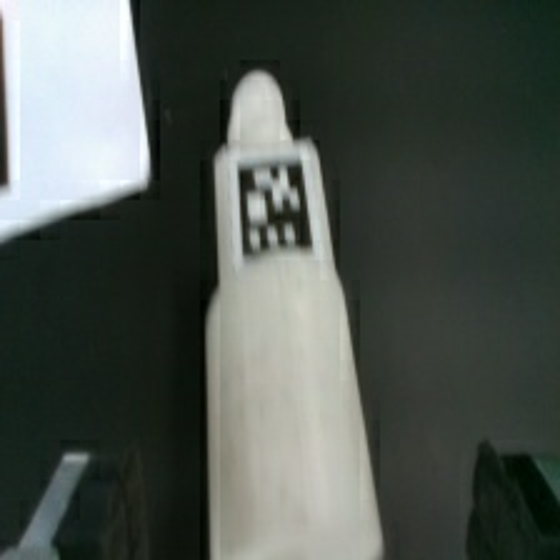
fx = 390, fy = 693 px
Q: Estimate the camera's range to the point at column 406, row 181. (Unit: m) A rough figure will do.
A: Depth: 0.16 meters.
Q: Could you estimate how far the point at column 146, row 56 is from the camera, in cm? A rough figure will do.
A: I'd say 16 centimeters.
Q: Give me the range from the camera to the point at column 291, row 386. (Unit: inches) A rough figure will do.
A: The point at column 291, row 386 sits about 4 inches away.
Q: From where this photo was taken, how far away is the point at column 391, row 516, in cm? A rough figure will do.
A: It's roughly 13 centimeters from the lens.
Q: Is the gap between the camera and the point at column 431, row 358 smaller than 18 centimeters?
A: yes
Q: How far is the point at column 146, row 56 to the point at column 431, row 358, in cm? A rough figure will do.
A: They're about 13 centimeters apart.
